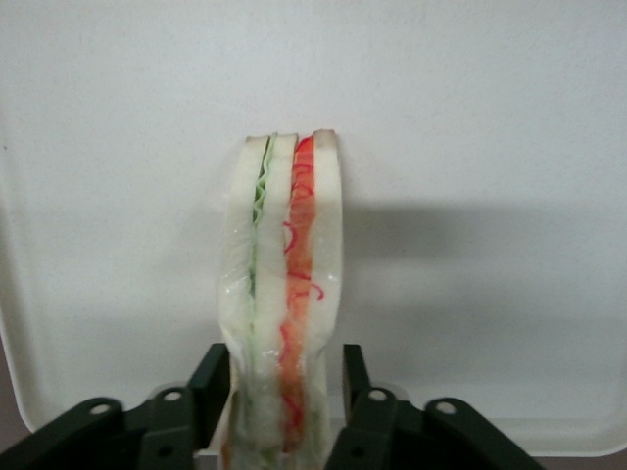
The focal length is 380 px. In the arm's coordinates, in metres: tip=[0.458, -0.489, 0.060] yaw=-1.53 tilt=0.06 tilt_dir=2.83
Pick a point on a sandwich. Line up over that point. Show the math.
Sandwich: at (284, 313)
Where the gripper would land: (288, 361)
Offset right in the picture ≈ 0.001 m
Offset up in the picture ≈ 0.030 m
Picture right, in the arm's axes = (cos(yaw), sin(yaw)) = (cos(-1.53), sin(-1.53)) = (0.041, -0.999)
Picture up, in the arm's axes = (-sin(yaw), cos(yaw)) = (0.999, 0.041)
Move = offset right × picture right + offset up × picture up = 0.001 × (0.041, -0.999) + 0.030 × (0.999, 0.041) = (0.030, 0.000) m
New position = tip + move = (0.458, -0.489) + (0.030, 0.000) = (0.488, -0.489) m
Length of the move = √(0.030² + 0.000²) = 0.030 m
Lined up before the move (within 0.02 m)? 0.030 ≥ 0.02, so no
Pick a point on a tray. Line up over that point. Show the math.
Tray: at (470, 117)
Where the gripper would land: (288, 361)
Offset right in the picture ≈ 0.090 m
Offset up in the picture ≈ 0.104 m
Picture right, in the arm's axes = (cos(yaw), sin(yaw)) = (cos(-1.53), sin(-1.53)) = (0.041, -0.999)
Picture up, in the arm's axes = (-sin(yaw), cos(yaw)) = (0.999, 0.041)
Move = offset right × picture right + offset up × picture up = 0.090 × (0.041, -0.999) + 0.104 × (0.999, 0.041) = (0.108, -0.086) m
New position = tip + move = (0.458, -0.489) + (0.108, -0.086) = (0.566, -0.575) m
Length of the move = √(0.108² + (-0.086)²) = 0.138 m
Lined up before the move (within 0.02 m)? 0.138 ≥ 0.02, so no
